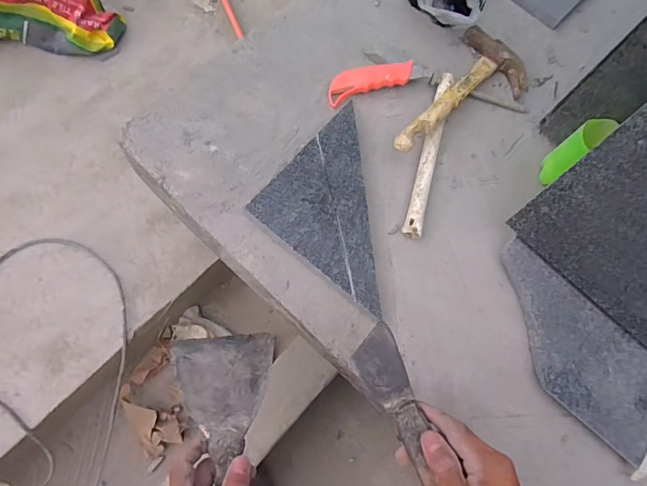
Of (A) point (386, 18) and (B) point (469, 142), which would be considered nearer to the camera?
(B) point (469, 142)

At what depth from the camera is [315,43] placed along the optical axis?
1.975 feet

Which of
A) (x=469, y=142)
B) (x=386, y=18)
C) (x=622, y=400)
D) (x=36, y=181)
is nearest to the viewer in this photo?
(x=622, y=400)

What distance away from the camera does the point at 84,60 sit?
123.9 centimetres

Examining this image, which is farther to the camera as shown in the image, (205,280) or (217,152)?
(205,280)

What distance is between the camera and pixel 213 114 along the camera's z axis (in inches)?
21.48

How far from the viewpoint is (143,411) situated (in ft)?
3.569

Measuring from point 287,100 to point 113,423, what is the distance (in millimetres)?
946

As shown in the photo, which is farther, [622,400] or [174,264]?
[174,264]

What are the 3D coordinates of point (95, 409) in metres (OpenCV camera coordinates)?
(-0.603, 0.440, 1.079)

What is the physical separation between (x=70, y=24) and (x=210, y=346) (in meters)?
1.255

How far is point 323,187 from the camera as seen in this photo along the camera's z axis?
50.3 cm

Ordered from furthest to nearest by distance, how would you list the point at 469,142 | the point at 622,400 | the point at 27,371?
1. the point at 27,371
2. the point at 469,142
3. the point at 622,400

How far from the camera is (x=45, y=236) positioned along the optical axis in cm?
105.1

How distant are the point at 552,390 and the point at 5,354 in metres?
1.125

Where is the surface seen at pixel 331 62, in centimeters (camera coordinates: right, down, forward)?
(1.1, -26.3, 59.5)

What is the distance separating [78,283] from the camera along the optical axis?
40.59 inches

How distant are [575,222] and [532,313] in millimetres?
114

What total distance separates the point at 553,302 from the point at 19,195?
1.280 m

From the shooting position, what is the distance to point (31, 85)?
48.14 inches

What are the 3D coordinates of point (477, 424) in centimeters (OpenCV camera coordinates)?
(17.2, 20.3, 45.5)

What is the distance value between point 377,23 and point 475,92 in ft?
0.616

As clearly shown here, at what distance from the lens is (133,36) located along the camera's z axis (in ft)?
4.301
